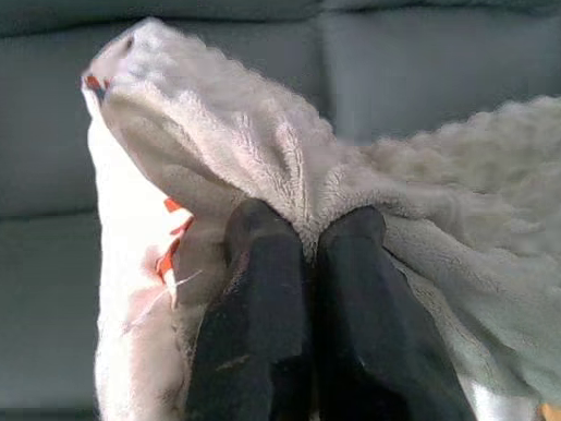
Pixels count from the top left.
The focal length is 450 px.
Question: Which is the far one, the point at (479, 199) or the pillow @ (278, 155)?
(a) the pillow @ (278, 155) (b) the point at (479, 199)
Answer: (b) the point at (479, 199)

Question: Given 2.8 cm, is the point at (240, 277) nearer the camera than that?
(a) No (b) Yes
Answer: (a) No

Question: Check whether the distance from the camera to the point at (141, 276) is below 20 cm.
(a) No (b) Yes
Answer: (b) Yes

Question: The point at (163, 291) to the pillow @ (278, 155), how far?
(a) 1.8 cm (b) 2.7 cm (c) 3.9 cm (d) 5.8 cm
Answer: (c) 3.9 cm

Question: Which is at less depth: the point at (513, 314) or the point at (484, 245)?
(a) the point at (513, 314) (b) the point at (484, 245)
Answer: (a) the point at (513, 314)

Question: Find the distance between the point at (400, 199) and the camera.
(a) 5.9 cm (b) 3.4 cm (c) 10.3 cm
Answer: (c) 10.3 cm

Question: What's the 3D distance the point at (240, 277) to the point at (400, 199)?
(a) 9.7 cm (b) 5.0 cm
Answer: (b) 5.0 cm

